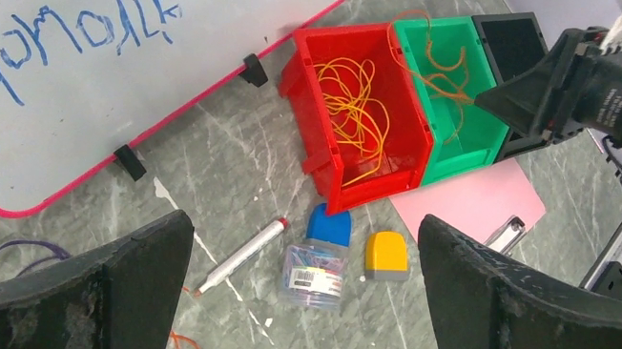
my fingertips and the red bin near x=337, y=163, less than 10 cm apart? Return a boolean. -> False
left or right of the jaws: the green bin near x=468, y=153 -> Confirmed: right.
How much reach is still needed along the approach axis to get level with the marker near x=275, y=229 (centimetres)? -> 13.4 cm or so.
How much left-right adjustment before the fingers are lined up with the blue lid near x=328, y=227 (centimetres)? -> 1.3 cm right, more or less.
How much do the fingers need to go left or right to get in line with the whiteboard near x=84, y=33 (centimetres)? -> Roughly 16.3 cm left for the whiteboard near x=84, y=33.
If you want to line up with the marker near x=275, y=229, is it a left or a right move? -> Left for the marker near x=275, y=229.
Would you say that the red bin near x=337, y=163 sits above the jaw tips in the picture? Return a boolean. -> True.
